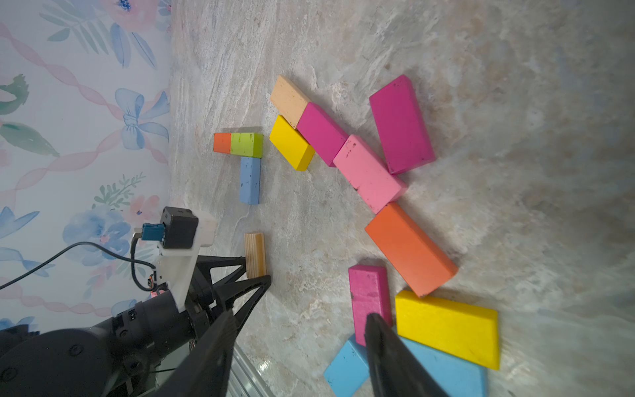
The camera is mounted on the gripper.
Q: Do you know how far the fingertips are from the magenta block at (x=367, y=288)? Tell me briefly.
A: About 10.5 cm from the magenta block at (x=367, y=288).
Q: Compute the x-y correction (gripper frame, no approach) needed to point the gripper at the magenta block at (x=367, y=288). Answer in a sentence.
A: The sideways and vertical offset from the gripper's axis to the magenta block at (x=367, y=288) is 5.2 cm to the right and 5.7 cm down.
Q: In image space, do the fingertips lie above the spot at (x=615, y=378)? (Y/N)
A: Y.
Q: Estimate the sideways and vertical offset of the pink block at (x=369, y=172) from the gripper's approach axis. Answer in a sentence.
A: To center the pink block at (x=369, y=172) on the tool axis, the gripper moves 5.2 cm to the right and 2.5 cm up.
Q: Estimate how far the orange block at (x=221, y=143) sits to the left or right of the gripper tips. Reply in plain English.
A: Roughly 13.4 cm to the left for the orange block at (x=221, y=143).
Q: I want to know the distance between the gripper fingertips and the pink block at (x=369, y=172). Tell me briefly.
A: Close to 12.2 cm.
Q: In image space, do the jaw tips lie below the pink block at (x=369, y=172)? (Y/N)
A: Y.
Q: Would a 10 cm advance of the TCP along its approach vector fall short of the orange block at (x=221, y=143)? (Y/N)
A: Y
